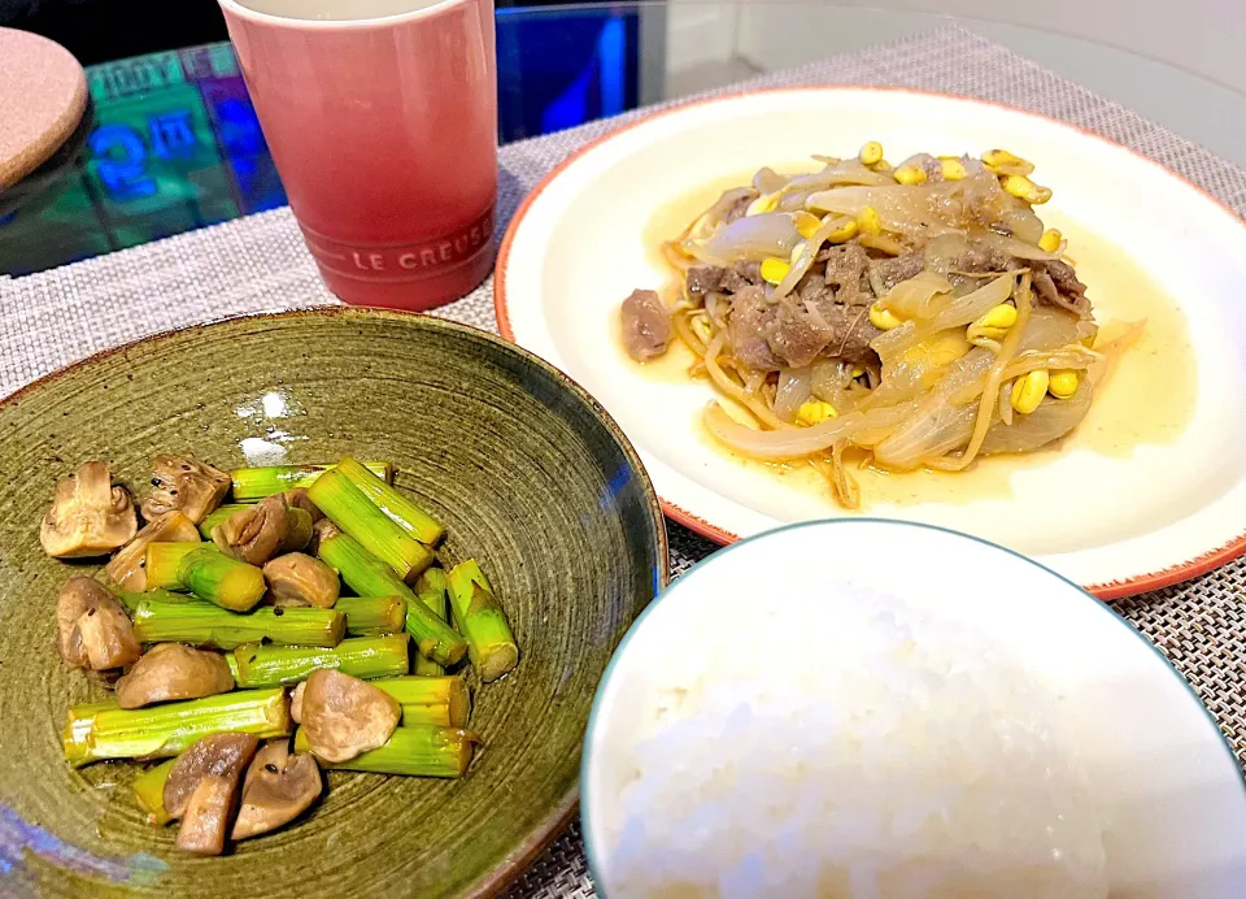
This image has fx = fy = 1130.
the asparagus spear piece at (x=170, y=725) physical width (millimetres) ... 11
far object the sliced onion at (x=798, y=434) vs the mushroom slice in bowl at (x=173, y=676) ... sliced onion
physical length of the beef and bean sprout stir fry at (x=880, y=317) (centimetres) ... 15
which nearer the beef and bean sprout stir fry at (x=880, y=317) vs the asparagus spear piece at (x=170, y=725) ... asparagus spear piece
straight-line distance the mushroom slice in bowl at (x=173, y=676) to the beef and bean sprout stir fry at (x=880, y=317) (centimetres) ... 21
